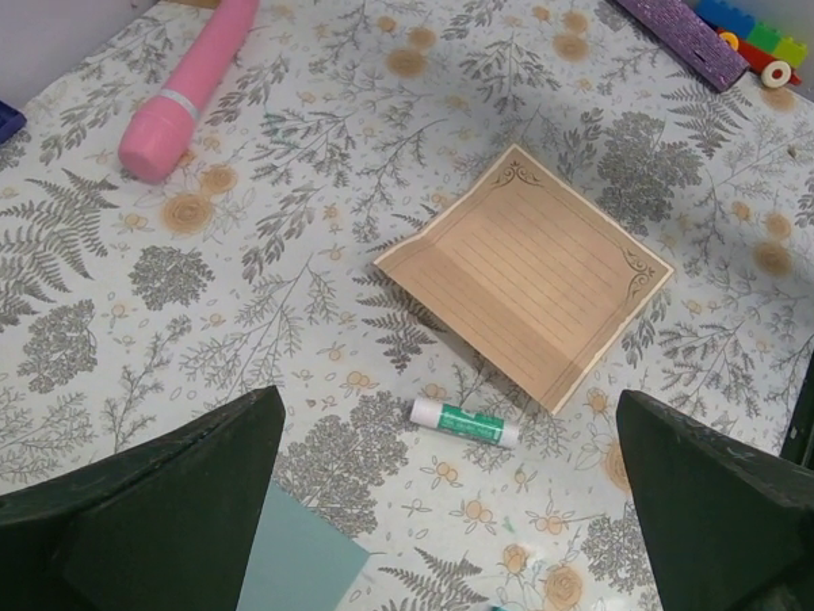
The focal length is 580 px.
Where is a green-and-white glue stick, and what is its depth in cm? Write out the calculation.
Location: (439, 416)
Edges: (412, 409), (518, 437)
Span in the image = √((518 - 412)² + (437 - 409)²) = 110 px
True span ≈ 8.2 cm
Depth = focal length × true span / span in the image = 580 × 8.2 / 110 = 43.2 cm
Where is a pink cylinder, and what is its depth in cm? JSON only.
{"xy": [160, 129], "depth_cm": 46.3}
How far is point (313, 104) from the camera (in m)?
0.544
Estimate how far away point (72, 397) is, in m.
0.413
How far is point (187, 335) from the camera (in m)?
0.443
